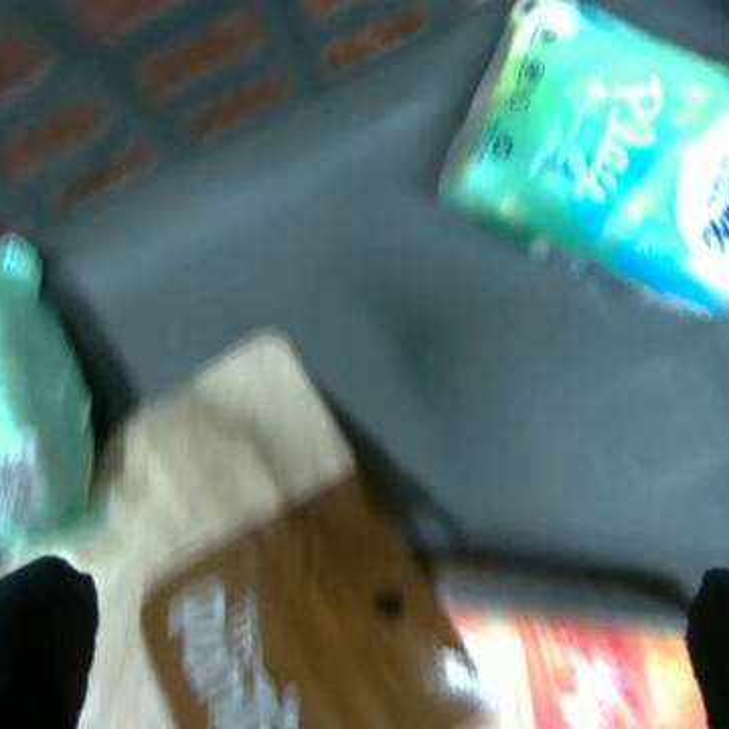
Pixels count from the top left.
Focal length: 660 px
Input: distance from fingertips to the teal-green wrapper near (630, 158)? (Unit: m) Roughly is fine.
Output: 0.11 m.
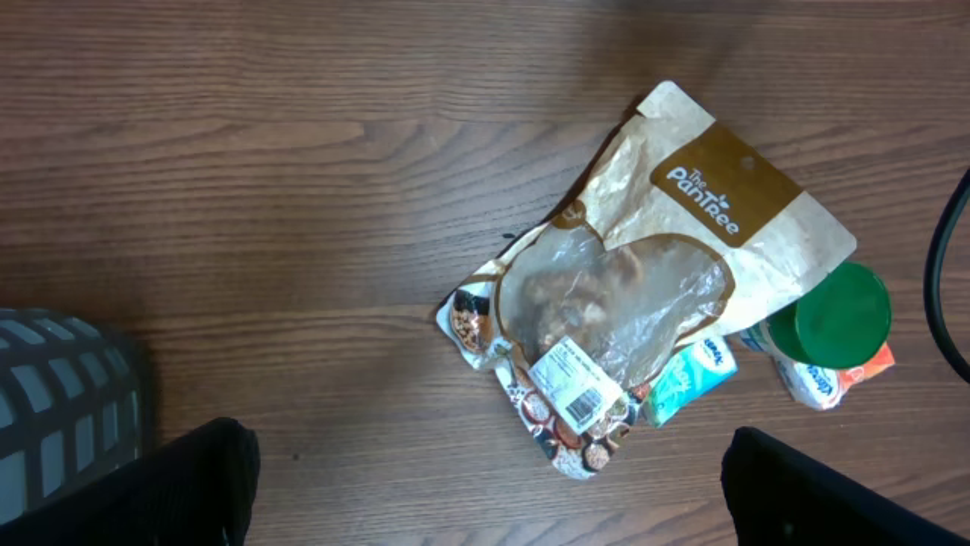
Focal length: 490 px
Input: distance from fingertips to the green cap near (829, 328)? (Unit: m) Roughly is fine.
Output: 0.28 m.
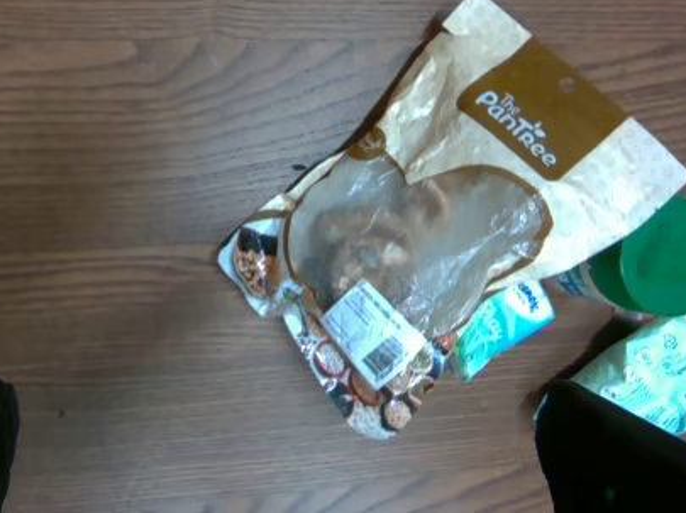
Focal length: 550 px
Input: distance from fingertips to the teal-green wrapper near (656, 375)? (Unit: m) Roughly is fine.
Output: 0.36 m.
